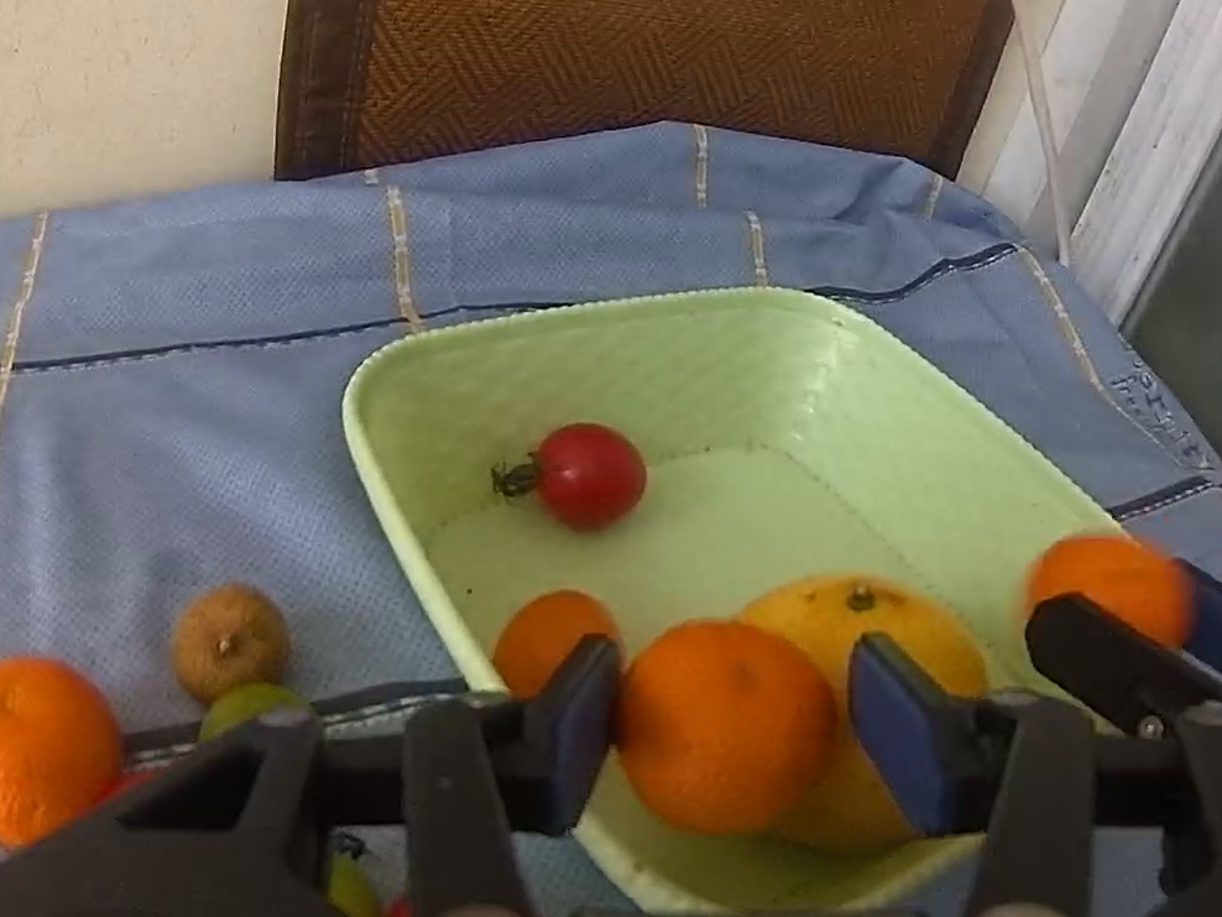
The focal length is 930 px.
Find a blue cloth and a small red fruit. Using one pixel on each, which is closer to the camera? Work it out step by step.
Blue cloth: pixel (8, 436), depth ≈ 21.5 cm
Small red fruit: pixel (585, 469), depth ≈ 24.1 cm
Compare the depths: 21.5 < 24.1
Closer: blue cloth
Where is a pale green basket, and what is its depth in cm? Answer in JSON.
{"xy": [798, 442], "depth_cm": 30.5}
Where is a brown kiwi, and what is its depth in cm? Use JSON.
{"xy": [228, 642], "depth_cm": 16.9}
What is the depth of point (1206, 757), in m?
0.084
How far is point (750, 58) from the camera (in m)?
0.415
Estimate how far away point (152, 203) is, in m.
0.307
